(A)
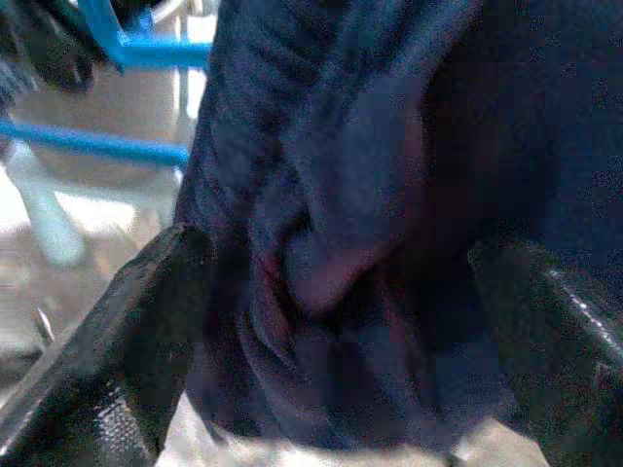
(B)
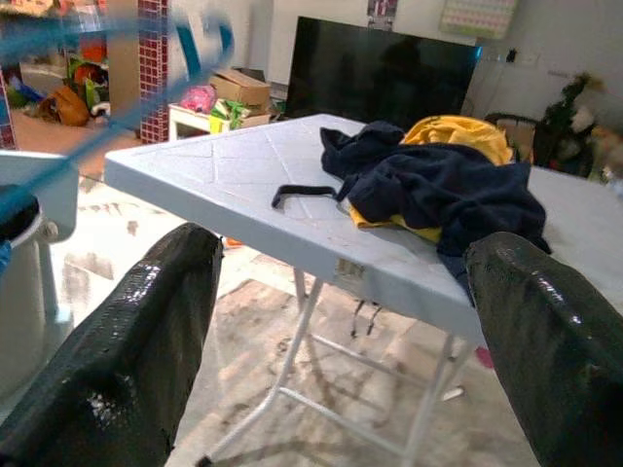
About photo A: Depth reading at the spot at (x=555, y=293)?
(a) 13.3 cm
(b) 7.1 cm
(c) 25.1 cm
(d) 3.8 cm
b
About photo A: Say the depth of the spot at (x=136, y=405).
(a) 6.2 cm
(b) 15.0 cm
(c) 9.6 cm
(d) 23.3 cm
a
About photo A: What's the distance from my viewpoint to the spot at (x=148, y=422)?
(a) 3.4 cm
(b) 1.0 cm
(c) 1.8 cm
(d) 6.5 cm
d
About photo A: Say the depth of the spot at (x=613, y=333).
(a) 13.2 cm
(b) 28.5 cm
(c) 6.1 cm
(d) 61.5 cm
c
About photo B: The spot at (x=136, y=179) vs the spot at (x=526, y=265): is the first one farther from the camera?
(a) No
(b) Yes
b
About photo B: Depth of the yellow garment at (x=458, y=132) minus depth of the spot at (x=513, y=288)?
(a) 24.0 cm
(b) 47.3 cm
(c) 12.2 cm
b
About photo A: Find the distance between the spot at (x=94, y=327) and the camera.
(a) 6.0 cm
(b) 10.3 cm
a
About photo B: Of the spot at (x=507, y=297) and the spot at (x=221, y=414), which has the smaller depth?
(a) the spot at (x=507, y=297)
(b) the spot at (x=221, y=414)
a
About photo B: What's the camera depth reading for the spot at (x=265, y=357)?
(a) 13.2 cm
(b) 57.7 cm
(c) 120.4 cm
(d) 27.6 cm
c
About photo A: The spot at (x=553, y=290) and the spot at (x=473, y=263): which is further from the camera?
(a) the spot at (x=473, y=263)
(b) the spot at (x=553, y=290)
a
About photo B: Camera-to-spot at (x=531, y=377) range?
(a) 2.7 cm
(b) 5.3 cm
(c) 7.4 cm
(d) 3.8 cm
c
